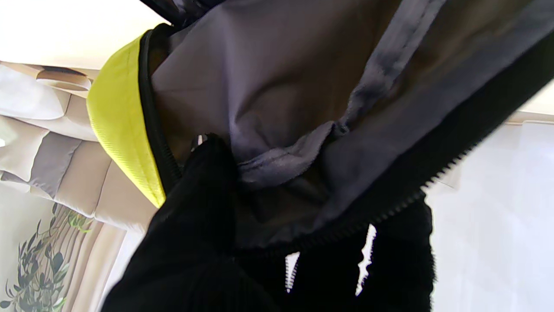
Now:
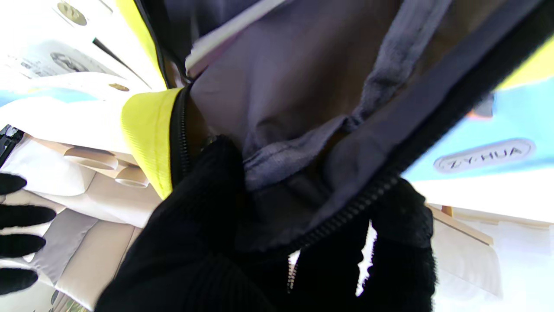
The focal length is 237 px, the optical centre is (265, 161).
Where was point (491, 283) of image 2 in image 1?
[451, 177]
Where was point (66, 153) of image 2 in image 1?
[37, 76]
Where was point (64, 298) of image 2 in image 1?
[63, 208]
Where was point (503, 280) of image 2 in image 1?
[464, 174]
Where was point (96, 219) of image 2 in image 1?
[80, 139]
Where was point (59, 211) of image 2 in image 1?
[43, 135]
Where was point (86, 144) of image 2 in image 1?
[53, 64]
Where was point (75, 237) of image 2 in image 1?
[64, 158]
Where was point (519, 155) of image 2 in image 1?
out of view
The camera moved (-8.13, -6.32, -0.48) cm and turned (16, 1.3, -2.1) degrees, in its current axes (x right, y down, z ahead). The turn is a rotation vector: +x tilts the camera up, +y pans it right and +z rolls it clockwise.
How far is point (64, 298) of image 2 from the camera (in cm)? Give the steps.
In image 1: (63, 208)
Lens distortion: small
Without the rotation = (63, 208) rotated by (-16, -1.3, 2.1) degrees = (30, 276)
Parallax in x = 30 - 64 = -34 px
Pixels from centre = 30 - 265 = -235 px
Depth = (focal length * move right - pixels from centre * move ahead) / parallax = (237 * (-8.13) - (-235) * (-0.48)) / (-34) = (-1926.81 - 112.8) / (-34) = -2039.61 / (-34) = 60.0 cm
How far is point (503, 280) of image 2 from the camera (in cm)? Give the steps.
In image 1: (464, 174)
Lens distortion: too large to triangulate
Depth by eye: about 44.4 cm
